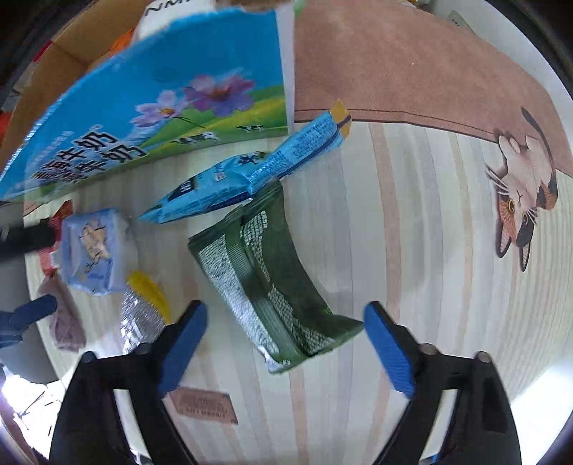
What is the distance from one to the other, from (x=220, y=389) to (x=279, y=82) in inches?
9.37

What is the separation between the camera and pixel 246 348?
0.166m

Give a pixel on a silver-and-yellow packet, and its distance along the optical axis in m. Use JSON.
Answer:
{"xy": [143, 315], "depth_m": 0.141}

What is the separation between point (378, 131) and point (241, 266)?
0.148 m

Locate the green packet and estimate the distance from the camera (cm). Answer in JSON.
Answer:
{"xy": [267, 283], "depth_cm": 12.9}

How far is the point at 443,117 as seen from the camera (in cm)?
14.7

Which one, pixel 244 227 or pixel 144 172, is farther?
pixel 144 172

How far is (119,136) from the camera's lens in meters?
0.095

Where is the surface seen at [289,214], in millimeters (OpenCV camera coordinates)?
(4, -21, 159)

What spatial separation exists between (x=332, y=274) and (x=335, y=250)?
18mm

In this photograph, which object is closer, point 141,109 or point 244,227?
point 141,109

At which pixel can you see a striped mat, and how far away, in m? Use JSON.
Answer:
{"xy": [412, 233], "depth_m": 0.155}

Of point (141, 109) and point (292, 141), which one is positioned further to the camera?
point (292, 141)

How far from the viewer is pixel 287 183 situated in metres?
0.158

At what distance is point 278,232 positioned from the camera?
0.454ft

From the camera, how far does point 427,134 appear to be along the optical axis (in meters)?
0.149

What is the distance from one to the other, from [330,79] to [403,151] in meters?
0.089

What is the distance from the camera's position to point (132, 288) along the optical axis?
0.142m

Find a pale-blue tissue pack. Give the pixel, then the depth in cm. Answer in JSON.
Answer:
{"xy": [95, 247], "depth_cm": 14.2}

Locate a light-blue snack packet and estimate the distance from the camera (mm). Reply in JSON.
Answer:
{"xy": [251, 172], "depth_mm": 143}

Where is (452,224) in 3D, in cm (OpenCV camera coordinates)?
(14.9, -1.6, 15.2)

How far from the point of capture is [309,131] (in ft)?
0.400
